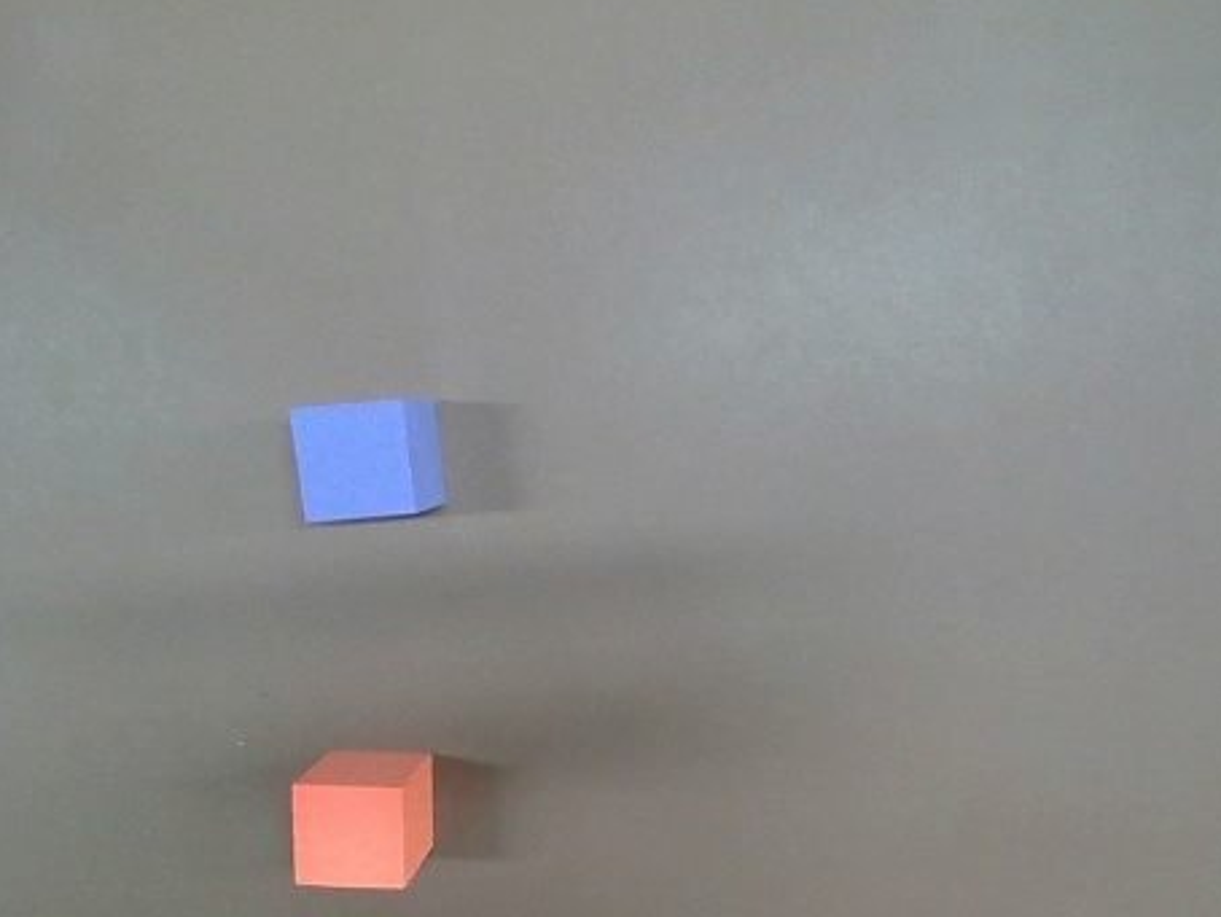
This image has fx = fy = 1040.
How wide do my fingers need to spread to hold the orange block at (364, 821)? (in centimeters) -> It's about 7.9 cm across.
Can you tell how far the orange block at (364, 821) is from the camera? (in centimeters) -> Approximately 57.3 cm.
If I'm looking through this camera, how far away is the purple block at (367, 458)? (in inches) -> Roughly 21.1 in.
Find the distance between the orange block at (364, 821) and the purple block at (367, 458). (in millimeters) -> I'd say 200 mm.
